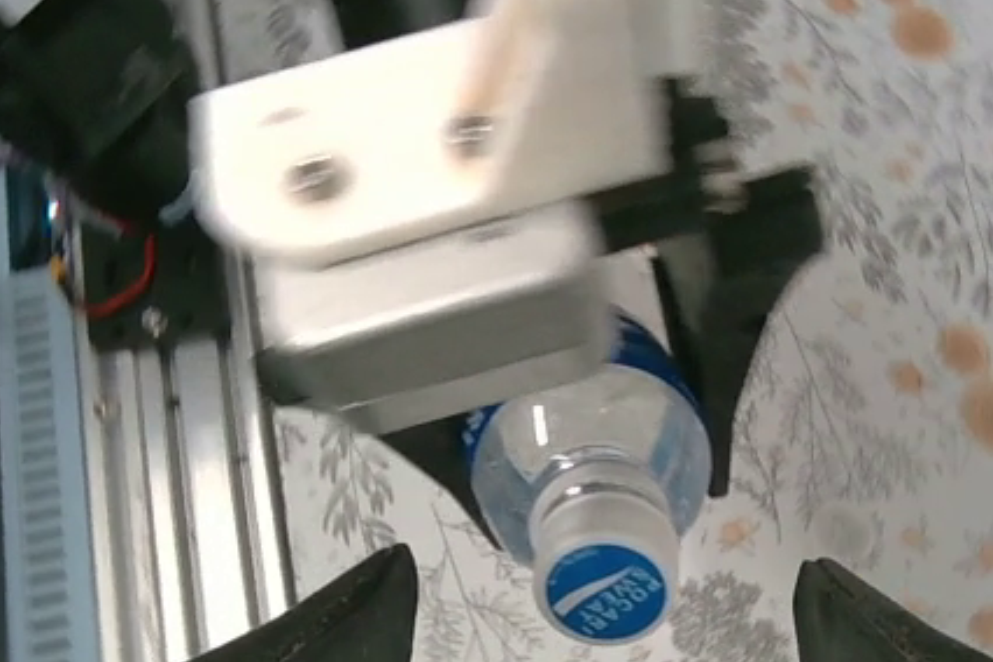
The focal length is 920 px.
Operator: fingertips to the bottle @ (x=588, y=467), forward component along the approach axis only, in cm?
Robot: 4.7 cm
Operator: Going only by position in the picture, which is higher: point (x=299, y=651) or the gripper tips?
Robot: the gripper tips
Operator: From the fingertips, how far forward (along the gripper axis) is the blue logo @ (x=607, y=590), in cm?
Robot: 1.7 cm
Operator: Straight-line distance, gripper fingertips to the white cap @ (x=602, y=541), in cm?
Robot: 3.1 cm
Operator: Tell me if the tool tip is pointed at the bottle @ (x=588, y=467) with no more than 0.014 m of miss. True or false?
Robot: false
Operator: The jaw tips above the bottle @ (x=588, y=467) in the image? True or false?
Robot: false
